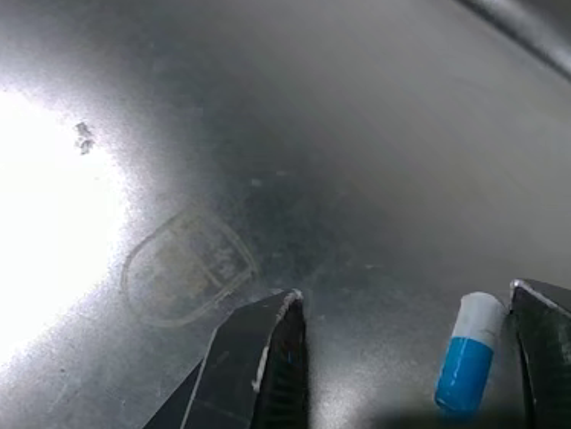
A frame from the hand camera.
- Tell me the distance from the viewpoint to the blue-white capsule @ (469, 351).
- 9.4 cm
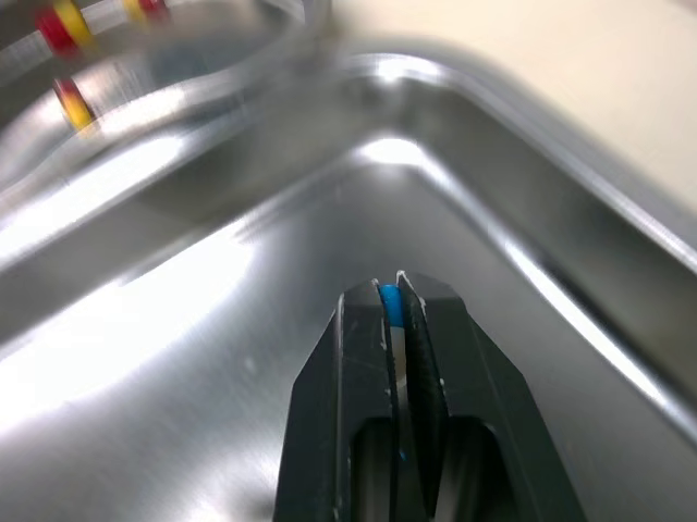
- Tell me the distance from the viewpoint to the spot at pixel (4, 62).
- 17.9 cm
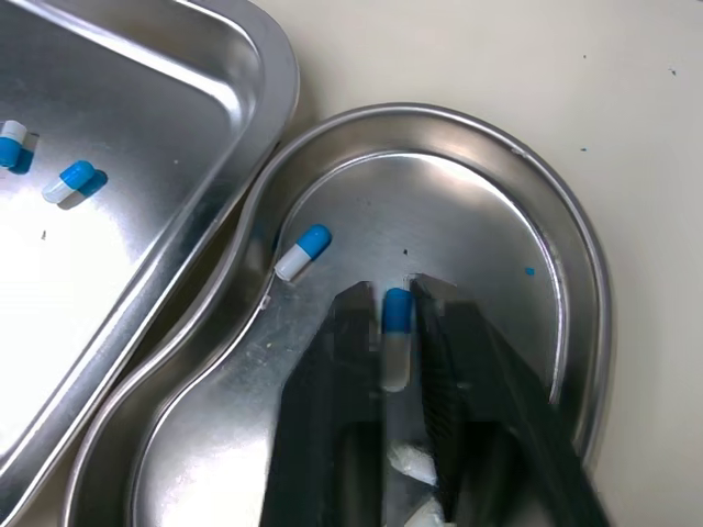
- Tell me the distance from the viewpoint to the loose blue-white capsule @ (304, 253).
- 14.1 cm
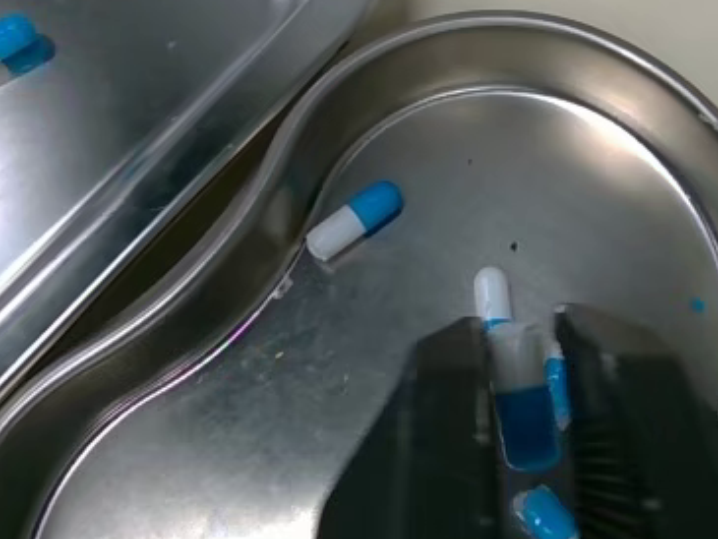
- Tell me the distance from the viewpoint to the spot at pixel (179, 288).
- 14.3 cm
